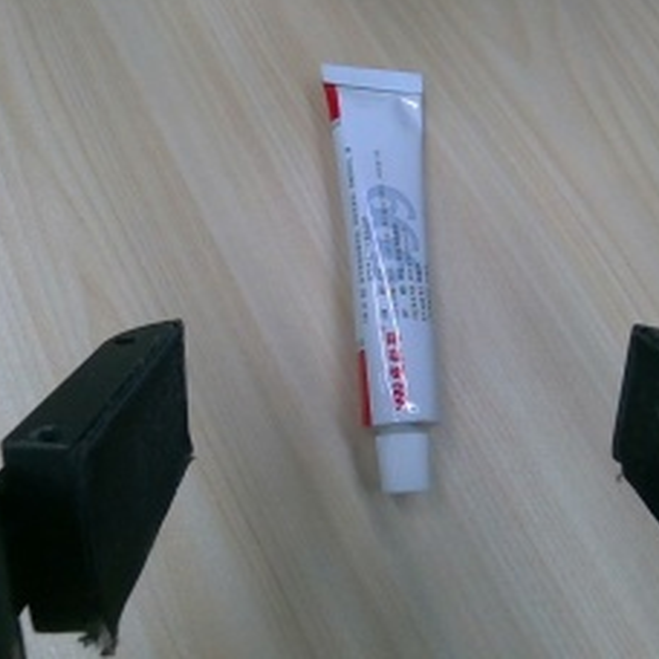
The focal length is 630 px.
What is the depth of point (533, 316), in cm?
20.4
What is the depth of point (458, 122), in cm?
21.8
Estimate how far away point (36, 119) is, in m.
0.20
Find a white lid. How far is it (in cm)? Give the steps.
Location: (403, 449)
Edge pixels: (400, 431), (406, 491)
Span in the image = √((406 − 400)² + (491 − 431)²) = 60 px
Real span ≈ 1.6 cm
Depth = focal length × real span ÷ span in the image = 630 × 1.6 ÷ 60 = 16.8 cm
